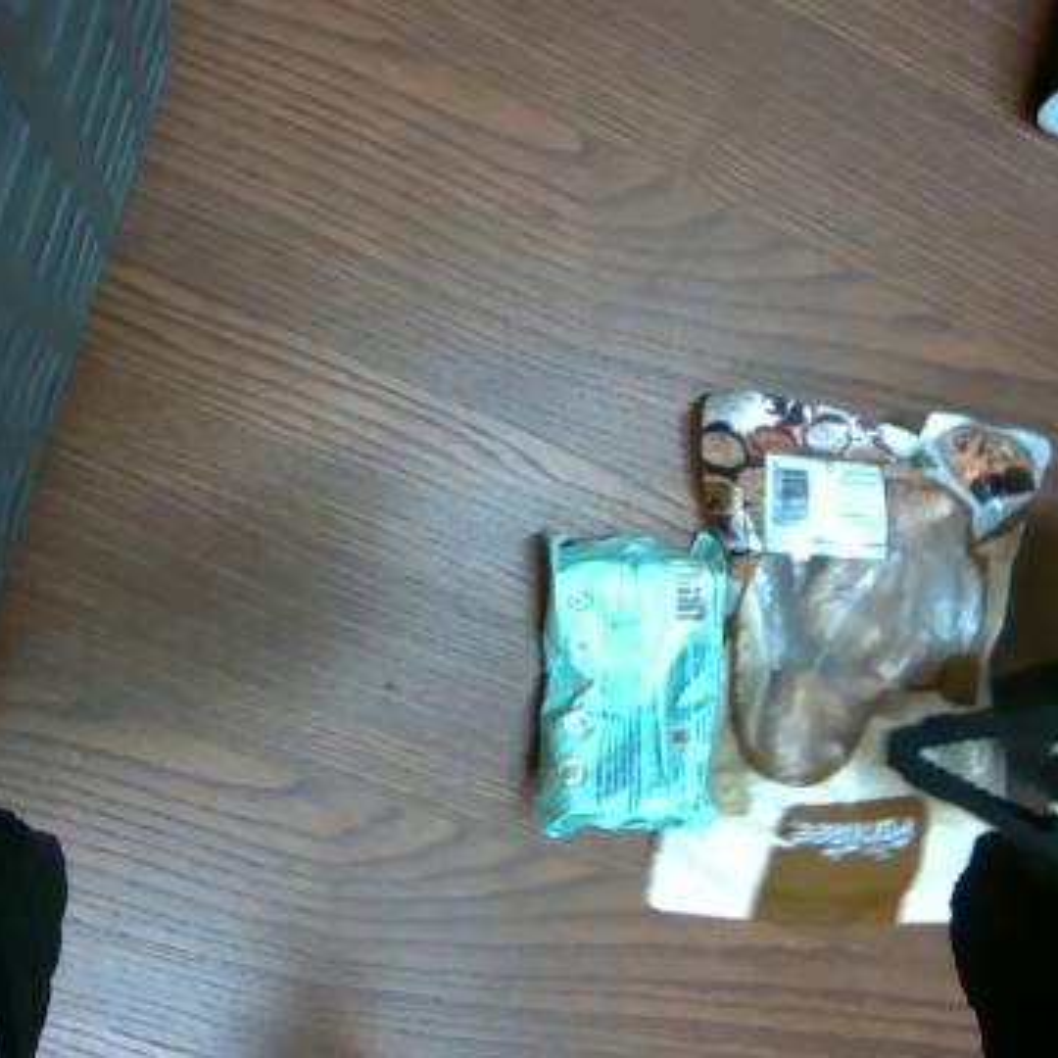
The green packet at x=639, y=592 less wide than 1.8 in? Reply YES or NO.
NO
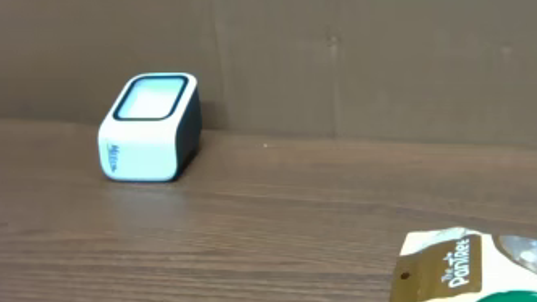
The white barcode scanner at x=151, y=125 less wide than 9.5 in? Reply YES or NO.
YES
